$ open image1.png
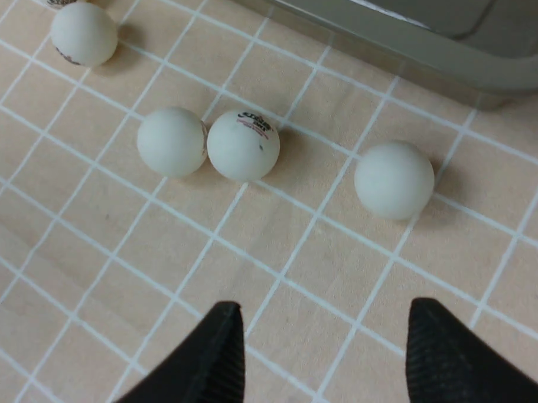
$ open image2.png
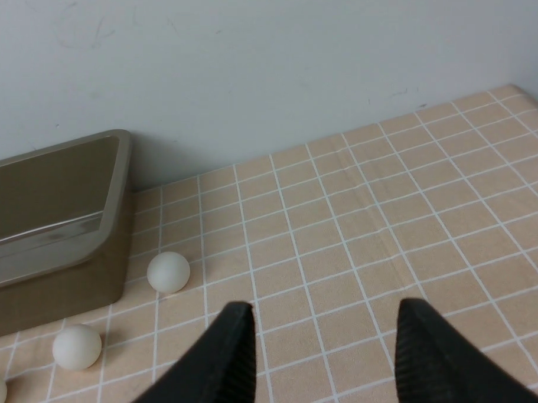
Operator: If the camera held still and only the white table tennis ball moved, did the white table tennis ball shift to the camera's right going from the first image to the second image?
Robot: no
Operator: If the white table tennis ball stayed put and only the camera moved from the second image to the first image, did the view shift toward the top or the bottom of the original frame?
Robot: the bottom
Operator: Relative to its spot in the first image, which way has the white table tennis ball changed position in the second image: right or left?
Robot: left
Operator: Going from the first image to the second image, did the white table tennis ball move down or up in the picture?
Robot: down
